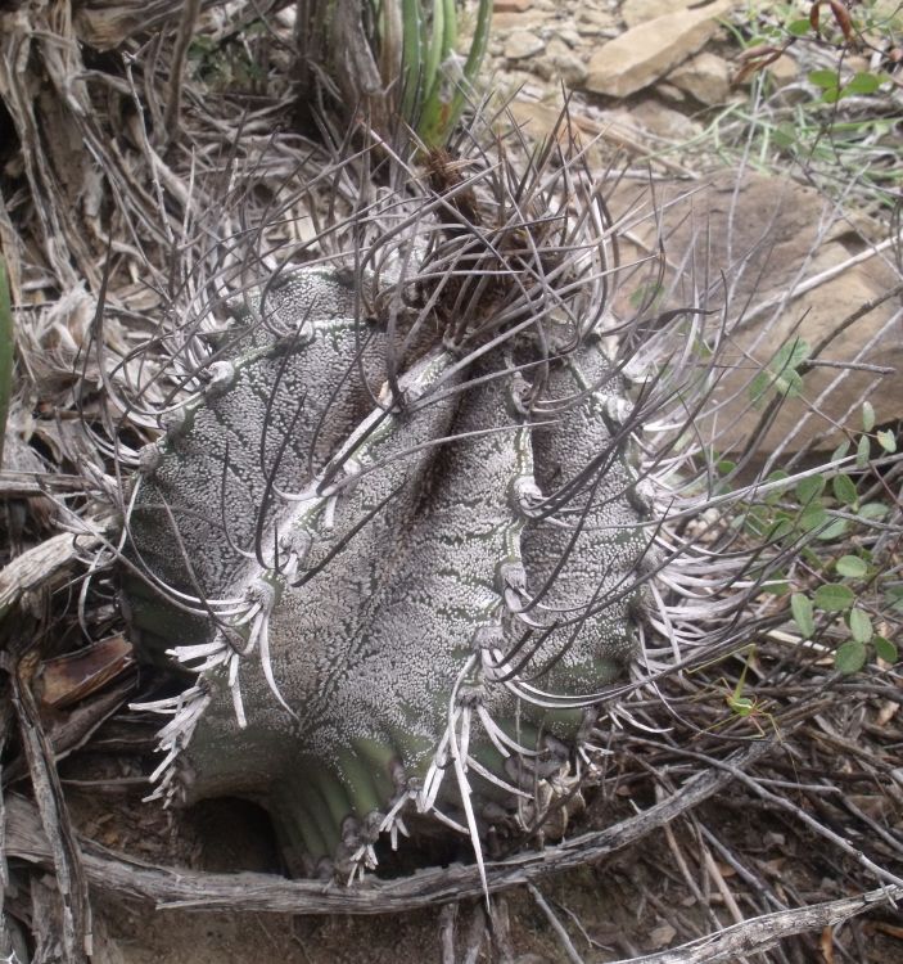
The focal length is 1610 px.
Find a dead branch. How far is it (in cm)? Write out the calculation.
Position in the image: (356, 896)
Edges: (12, 855), (767, 747)
Size in pixels = √((767 − 12)² + (855 − 747)²) = 763 px
True size ≈ 22.7 cm
Distance = focal length × true size / size in pixels = 1610 × 22.7 / 763 = 47.9 cm
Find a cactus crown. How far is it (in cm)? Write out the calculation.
Position in the image: (416, 514)
Edges: (308, 869), (550, 144)
Size in pixels = √((550 − 308)² + (869 − 144)²) = 764 px
True size ≈ 21.3 cm
Distance = focal length × true size / size in pixels = 1610 × 21.3 / 764 = 44.9 cm
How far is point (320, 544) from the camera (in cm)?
42.4
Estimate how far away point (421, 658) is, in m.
0.438
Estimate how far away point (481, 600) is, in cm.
43.1
